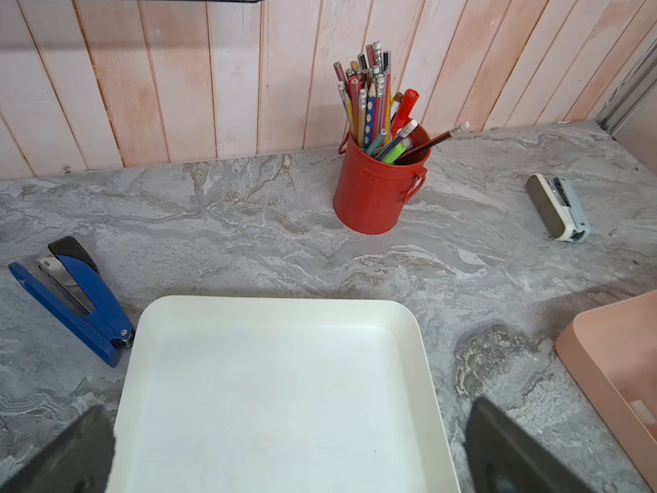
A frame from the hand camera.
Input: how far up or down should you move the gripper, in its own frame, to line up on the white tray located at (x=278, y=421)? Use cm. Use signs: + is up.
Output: -21.3
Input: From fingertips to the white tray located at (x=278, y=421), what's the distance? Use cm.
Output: 25.8
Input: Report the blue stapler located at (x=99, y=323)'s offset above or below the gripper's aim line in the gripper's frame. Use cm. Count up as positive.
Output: -15.3
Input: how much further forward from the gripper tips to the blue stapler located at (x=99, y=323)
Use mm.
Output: 197
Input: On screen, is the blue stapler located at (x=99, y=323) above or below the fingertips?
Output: above
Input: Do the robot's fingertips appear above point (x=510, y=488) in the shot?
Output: yes
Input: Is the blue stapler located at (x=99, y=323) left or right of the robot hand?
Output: left
